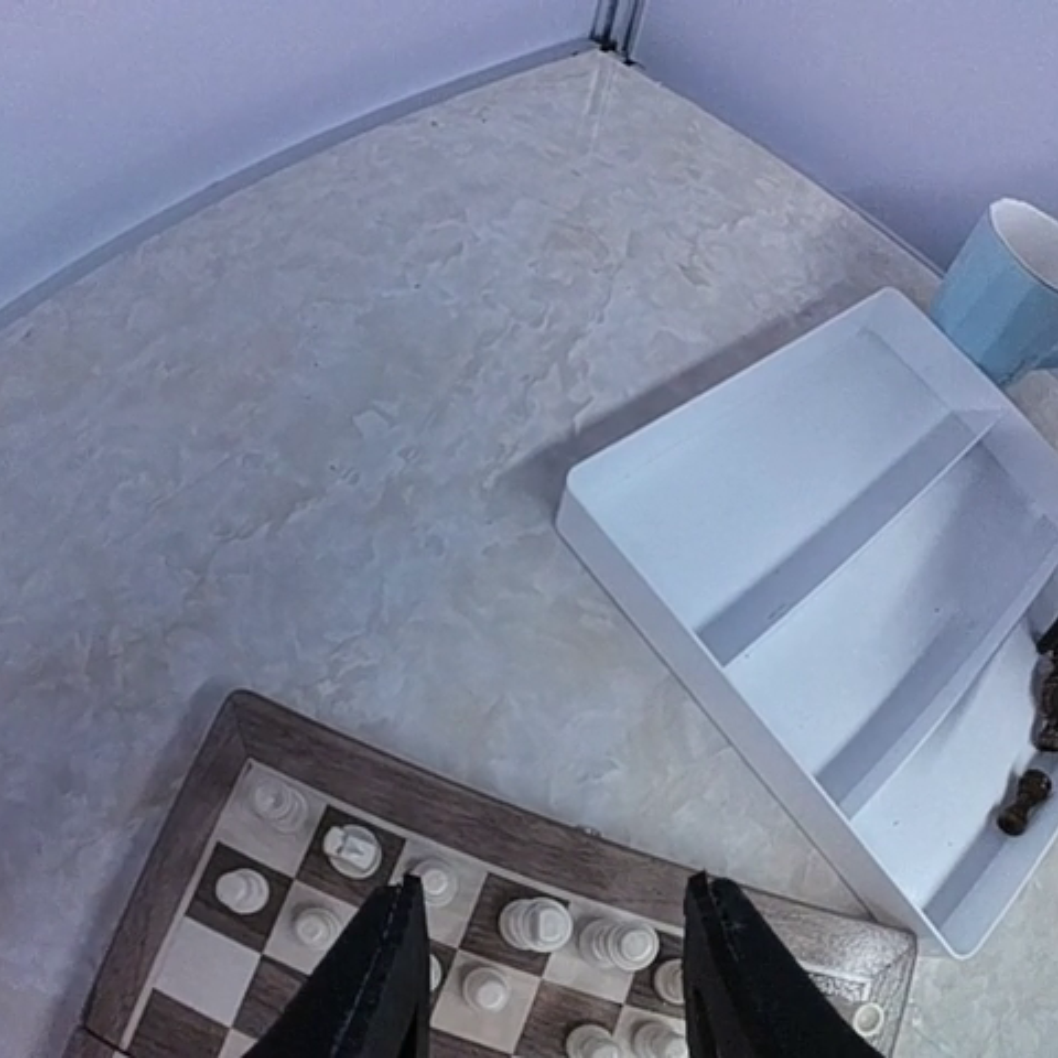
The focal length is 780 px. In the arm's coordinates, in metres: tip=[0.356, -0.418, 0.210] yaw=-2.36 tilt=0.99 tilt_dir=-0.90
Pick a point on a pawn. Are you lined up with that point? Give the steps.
Pawn: at (530, 924)
Going straight down, the gripper lands at: (475, 932)
Error right in the picture ~ 0.018 m
Error up in the picture ~ 0.003 m
Picture right, in the arm's axes = (cos(yaw), sin(yaw)) = (cos(-2.36), sin(-2.36)) = (-0.710, -0.704)
Picture up, in the arm's axes = (-sin(yaw), cos(yaw)) = (0.704, -0.710)
Move = error right * picture right + error up * picture up = 0.018 * (-0.710, -0.704) + 0.003 * (0.704, -0.710) = (-0.011, -0.015) m
Goal = tip + move = (0.356, -0.418) + (-0.011, -0.015) = (0.345, -0.433) m
Distance to move = sqrt((-0.011)**2 + (-0.015)**2) = 0.019 m
Lined up (within 0.02 m)? 0.019 < 0.02, so yes
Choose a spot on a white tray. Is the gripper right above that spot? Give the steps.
White tray: at (829, 538)
Going straight down, the gripper lands at: (475, 932)
Error right in the picture ~ 0.173 m
Error up in the picture ~ 0.176 m
Picture right, in the arm's axes = (cos(yaw), sin(yaw)) = (cos(-2.36), sin(-2.36)) = (-0.710, -0.704)
Picture up, in the arm's axes = (-sin(yaw), cos(yaw)) = (0.704, -0.710)
Move = error right * picture right + error up * picture up = 0.173 * (-0.710, -0.704) + 0.176 * (0.704, -0.710) = (0.001, -0.247) m
Goal = tip + move = (0.356, -0.418) + (0.001, -0.247) = (0.357, -0.665) m
Distance to move = sqrt(0.001**2 + (-0.247)**2) = 0.247 m
Lined up (within 0.02 m)? 0.247 >= 0.02, so no
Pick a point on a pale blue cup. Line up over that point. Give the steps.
Pale blue cup: at (1023, 285)
Going straight down, the gripper lands at: (475, 932)
Error right in the picture ~ 0.278 m
Error up in the picture ~ 0.281 m
Picture right, in the arm's axes = (cos(yaw), sin(yaw)) = (cos(-2.36), sin(-2.36)) = (-0.710, -0.704)
Picture up, in the arm's axes = (-sin(yaw), cos(yaw)) = (0.704, -0.710)
Move = error right * picture right + error up * picture up = 0.278 * (-0.710, -0.704) + 0.281 * (0.704, -0.710) = (0.000, -0.395) m
Goal = tip + move = (0.356, -0.418) + (0.000, -0.395) = (0.356, -0.813) m
Distance to move = sqrt(0.000**2 + (-0.395)**2) = 0.395 m
Lined up already (within 0.02 m)? 0.395 >= 0.02, so no
